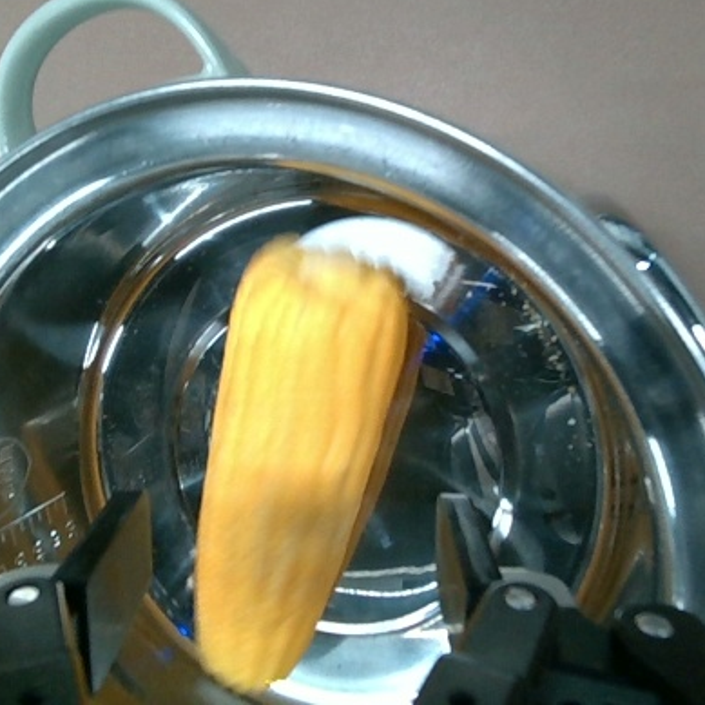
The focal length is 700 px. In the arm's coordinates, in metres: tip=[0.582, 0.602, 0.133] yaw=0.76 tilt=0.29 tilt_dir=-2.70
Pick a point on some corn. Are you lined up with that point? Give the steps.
Corn: at (316, 383)
Spot straight below the gripper: (331, 489)
Gap right in the image ≈ -0.003 m
Gap up in the image ≈ 0.029 m
Image right, in the arm's axes = (cos(yaw), sin(yaw)) = (cos(0.76), sin(0.76)) = (0.725, 0.689)
Image up, in the arm's axes = (-sin(yaw), cos(yaw)) = (-0.689, 0.725)
Move = gap right × image right + gap up × image up = -0.003 × (0.725, 0.689) + 0.029 × (-0.689, 0.725) = (-0.022, 0.019) m
Goal = tip + move = (0.582, 0.602) + (-0.022, 0.019) = (0.560, 0.621) m
Distance to move = √((-0.022)² + 0.019²) = 0.029 m
Lined up (within 0.02 m)? 0.029 ≥ 0.02, so no
